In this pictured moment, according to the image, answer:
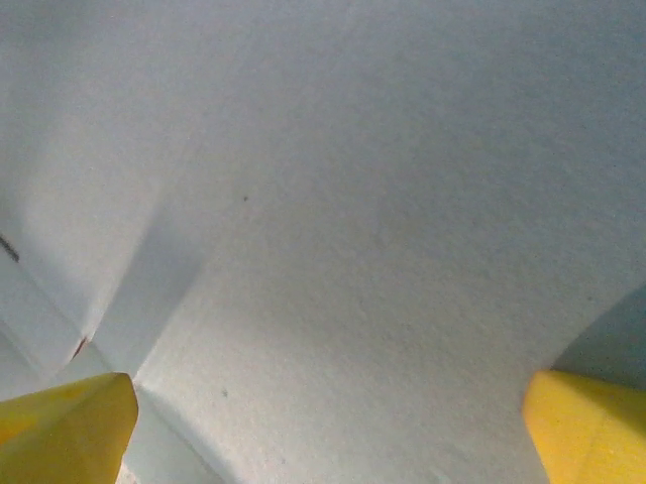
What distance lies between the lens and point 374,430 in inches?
4.36

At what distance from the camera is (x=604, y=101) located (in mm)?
81

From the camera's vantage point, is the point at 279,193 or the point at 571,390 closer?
the point at 571,390

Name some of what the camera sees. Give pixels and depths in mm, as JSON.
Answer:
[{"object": "plain pale panel", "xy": [363, 202], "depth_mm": 103}]

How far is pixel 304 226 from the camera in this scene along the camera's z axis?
0.361 ft

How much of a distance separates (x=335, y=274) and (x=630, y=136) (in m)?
0.07

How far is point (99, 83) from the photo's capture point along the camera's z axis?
13.1cm

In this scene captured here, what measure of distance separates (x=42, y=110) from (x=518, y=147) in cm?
15.8

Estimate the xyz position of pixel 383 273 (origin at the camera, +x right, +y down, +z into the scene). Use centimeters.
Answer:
(1.5, 0.7, 10.4)

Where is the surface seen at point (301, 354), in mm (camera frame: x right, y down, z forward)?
(-7, 32, 116)

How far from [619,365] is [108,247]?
0.15 metres

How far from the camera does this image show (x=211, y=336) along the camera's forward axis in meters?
0.13

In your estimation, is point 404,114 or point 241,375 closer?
point 404,114

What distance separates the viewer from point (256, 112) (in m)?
0.11

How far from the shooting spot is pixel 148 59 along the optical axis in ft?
0.40

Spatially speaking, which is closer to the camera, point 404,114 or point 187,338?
point 404,114

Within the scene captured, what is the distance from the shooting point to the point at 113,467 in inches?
3.35

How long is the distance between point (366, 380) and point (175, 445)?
3.17 inches
